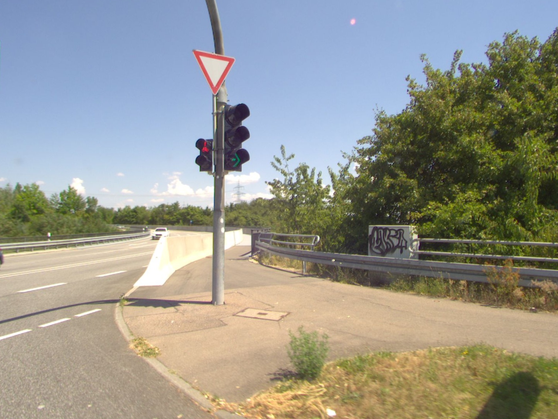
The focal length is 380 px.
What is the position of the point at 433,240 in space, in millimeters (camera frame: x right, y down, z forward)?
(3718, 716, 9455)

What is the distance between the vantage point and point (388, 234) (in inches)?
356

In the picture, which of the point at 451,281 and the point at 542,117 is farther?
the point at 542,117

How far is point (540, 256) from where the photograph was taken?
769 centimetres

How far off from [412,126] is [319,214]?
23.3 ft

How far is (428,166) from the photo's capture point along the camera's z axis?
10.1m

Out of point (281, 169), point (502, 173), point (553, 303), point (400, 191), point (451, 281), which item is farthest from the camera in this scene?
point (281, 169)

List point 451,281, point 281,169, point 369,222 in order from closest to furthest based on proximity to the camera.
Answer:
point 451,281
point 369,222
point 281,169

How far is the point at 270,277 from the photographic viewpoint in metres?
10.1

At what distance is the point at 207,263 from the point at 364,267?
7649 mm

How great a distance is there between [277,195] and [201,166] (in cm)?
1095

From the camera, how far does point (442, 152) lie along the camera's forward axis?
9409 millimetres

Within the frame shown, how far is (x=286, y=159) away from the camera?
17.1 metres

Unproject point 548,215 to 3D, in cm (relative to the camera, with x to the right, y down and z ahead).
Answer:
(539, 11, 803)

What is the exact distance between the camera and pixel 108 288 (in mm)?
8670

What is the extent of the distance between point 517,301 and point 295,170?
11382 mm

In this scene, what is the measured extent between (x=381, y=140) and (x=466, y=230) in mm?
3155

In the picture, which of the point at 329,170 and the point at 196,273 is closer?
the point at 196,273

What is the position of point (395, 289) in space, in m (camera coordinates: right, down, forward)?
(2.43, 1.62, 8.15)

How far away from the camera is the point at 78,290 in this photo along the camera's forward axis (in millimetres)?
8662

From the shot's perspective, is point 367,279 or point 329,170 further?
point 329,170

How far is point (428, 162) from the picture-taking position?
402 inches

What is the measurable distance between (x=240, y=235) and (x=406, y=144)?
24.8 meters
